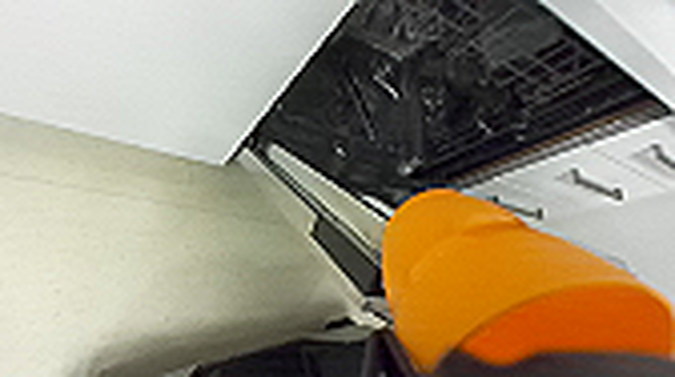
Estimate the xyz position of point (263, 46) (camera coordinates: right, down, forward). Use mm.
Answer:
(-112, -218, 554)

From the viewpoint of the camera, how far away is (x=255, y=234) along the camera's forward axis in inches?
40.33

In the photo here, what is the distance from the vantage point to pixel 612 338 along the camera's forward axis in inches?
4.59

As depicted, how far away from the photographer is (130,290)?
2.733ft

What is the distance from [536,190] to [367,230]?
84.9 cm

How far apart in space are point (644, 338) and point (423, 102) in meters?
1.17

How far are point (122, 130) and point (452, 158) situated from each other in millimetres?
843

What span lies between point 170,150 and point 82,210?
235 mm

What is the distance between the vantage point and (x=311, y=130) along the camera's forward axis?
1.03 metres

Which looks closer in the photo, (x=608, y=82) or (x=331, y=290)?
(x=608, y=82)

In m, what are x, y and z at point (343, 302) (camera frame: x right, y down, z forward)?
(0.020, 0.351, 1.120)

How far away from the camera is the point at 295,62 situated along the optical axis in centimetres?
58.2

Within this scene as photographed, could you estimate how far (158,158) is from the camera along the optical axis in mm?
950

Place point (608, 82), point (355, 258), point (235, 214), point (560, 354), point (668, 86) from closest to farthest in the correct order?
point (560, 354) → point (355, 258) → point (668, 86) → point (608, 82) → point (235, 214)

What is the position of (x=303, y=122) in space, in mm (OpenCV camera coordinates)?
(-95, -188, 1027)

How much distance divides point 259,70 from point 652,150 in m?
0.82

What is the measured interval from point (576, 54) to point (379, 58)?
2.302 ft

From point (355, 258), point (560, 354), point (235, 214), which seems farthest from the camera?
point (235, 214)

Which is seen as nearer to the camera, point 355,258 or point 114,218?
point 355,258

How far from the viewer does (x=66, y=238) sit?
798 mm

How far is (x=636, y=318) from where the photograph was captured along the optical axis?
111 mm

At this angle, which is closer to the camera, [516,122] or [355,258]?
[355,258]

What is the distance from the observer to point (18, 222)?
2.502 feet
